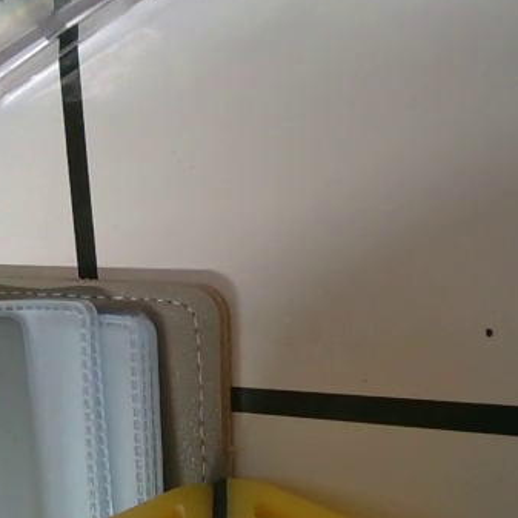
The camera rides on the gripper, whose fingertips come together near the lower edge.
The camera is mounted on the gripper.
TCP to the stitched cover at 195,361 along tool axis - 0.009 meters
